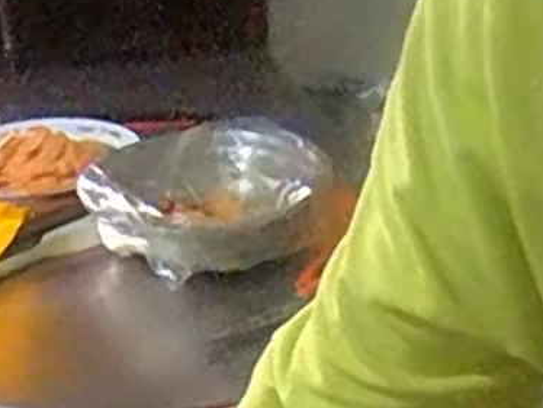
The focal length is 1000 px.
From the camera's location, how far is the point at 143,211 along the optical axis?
81.5cm

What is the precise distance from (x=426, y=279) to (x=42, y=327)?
1.861ft

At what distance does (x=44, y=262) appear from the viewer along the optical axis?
0.890 m

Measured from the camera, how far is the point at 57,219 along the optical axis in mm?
946

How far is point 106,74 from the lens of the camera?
4.748 ft

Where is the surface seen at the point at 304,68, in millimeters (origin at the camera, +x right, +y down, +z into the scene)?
(43, -180, 1372)

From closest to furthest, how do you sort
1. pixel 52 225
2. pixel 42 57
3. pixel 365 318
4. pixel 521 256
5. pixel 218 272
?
1. pixel 521 256
2. pixel 365 318
3. pixel 218 272
4. pixel 52 225
5. pixel 42 57

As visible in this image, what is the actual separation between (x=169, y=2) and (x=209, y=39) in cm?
8.1

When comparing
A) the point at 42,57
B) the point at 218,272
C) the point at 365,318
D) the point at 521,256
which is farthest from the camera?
the point at 42,57

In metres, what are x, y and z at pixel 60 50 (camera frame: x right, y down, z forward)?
(-0.296, -0.214, 1.417)

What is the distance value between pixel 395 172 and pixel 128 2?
3.908 feet

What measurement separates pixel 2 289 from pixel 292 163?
11.29 inches

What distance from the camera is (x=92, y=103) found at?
1470 millimetres

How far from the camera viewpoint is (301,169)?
90.8 cm

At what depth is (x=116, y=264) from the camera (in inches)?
35.48

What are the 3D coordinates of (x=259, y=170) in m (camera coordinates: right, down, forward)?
(-0.012, -0.031, 0.948)

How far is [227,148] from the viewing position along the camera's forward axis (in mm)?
979

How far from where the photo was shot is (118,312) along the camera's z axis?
2.850ft

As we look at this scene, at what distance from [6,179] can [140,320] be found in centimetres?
23.2

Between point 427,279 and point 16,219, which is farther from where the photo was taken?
point 16,219

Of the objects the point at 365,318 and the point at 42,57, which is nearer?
the point at 365,318

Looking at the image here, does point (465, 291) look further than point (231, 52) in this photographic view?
No

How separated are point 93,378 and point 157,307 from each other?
97mm
